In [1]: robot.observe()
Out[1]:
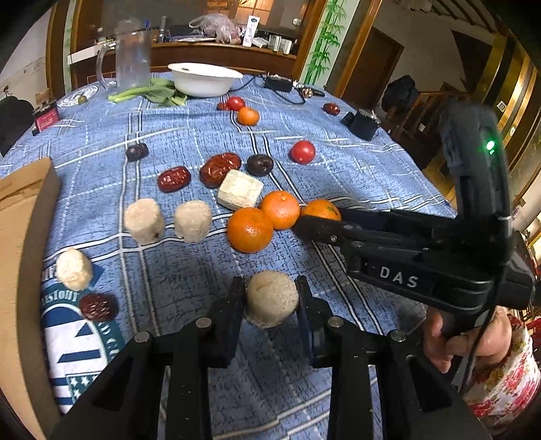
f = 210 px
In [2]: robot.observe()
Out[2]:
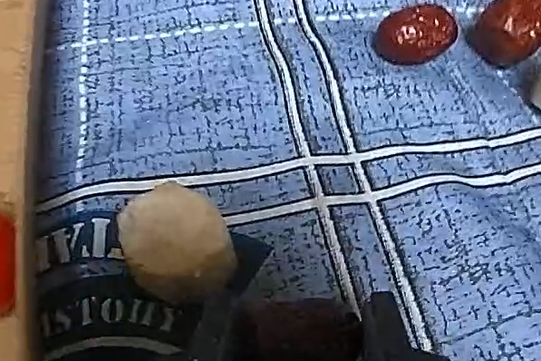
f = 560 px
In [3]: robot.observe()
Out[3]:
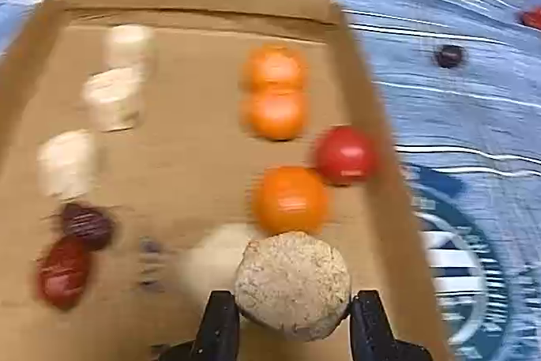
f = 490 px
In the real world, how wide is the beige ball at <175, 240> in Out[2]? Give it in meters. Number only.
0.027

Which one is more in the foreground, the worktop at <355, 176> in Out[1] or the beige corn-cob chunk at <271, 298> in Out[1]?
beige corn-cob chunk

